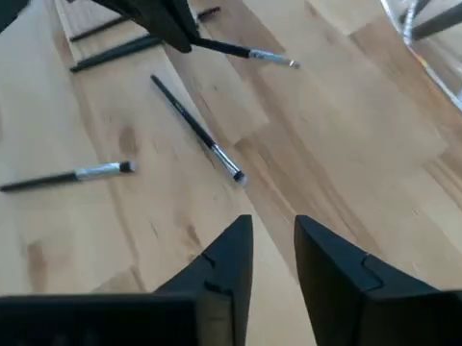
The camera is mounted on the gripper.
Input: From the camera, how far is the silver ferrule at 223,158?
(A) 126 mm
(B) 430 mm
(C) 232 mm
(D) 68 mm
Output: C
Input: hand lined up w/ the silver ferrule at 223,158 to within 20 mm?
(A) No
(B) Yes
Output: A
